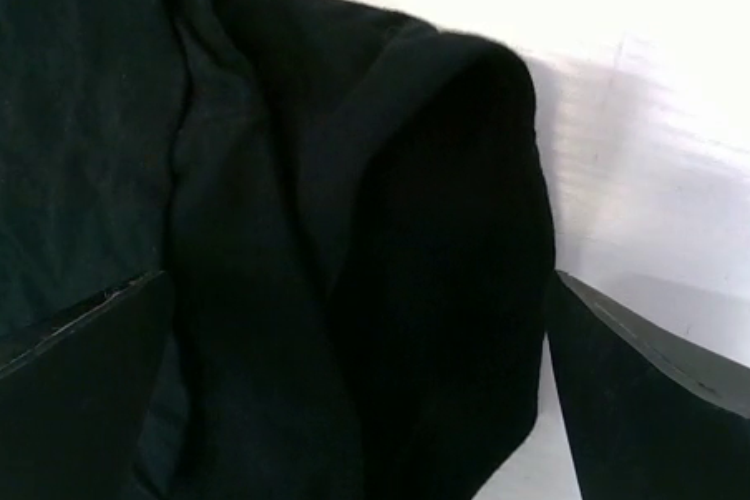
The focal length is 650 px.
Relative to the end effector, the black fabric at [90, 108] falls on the left.
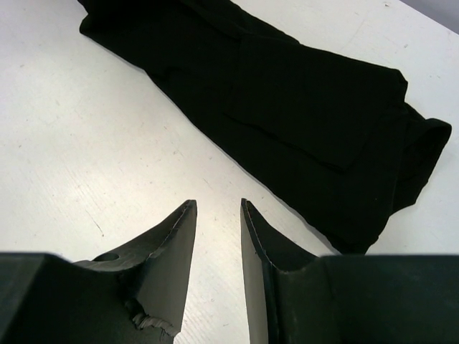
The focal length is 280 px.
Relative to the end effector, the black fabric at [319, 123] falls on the right.
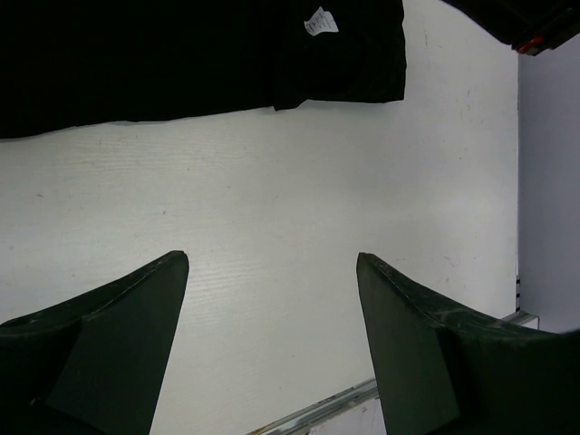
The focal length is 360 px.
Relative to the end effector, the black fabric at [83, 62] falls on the left.
